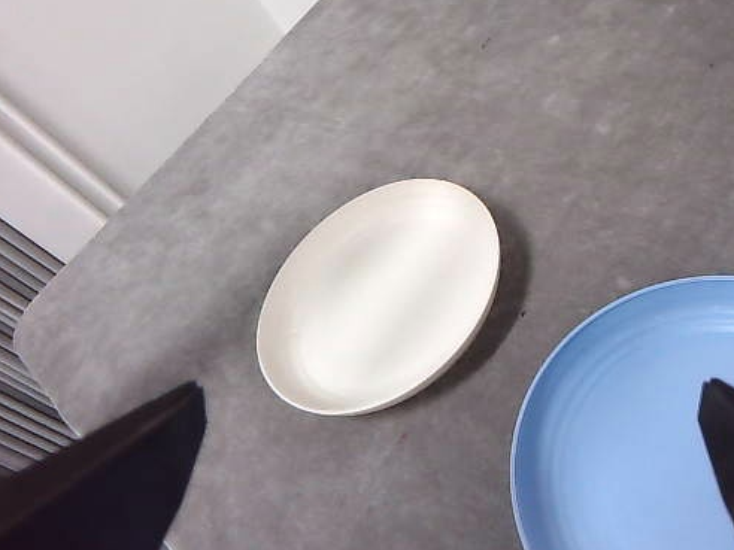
Tell the distance of the fingers tips to the white plate at (382, 295).
(A) 37.6 centimeters
(B) 66.3 centimeters
(C) 21.3 centimeters
(D) 116.9 centimeters
Answer: A
Measure how far the blue plate at (621, 514) is from the gripper's fingertips.
(A) 25.1 centimeters
(B) 3.0 centimeters
(C) 6.1 centimeters
(D) 12.4 centimeters
Answer: A
